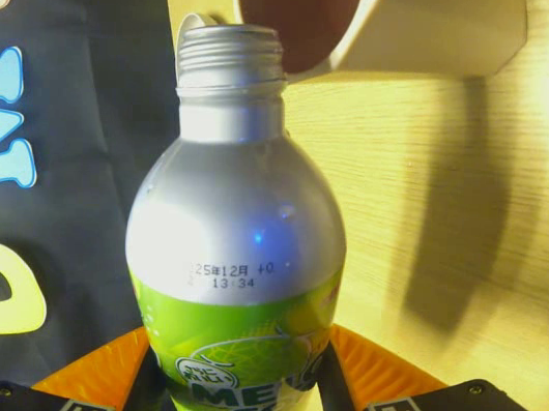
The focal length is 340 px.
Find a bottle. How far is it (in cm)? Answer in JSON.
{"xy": [234, 227], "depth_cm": 7.7}
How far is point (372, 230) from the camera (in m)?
0.269
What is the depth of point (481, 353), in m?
0.169
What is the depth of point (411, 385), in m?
0.082
